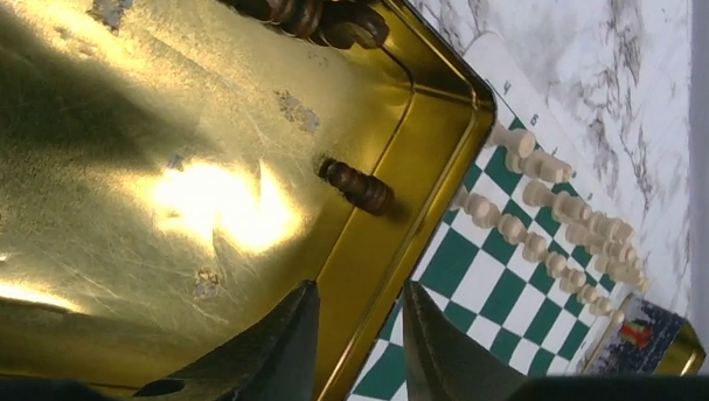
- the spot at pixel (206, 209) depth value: 19.5 centimetres
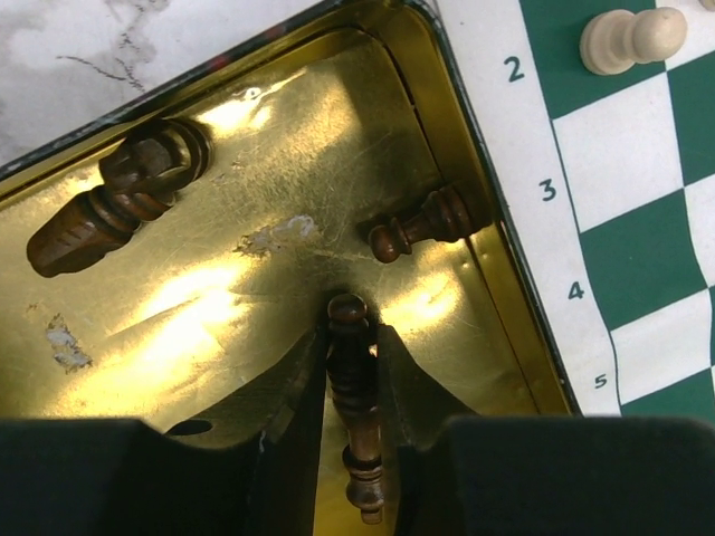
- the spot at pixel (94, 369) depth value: 15.0 centimetres
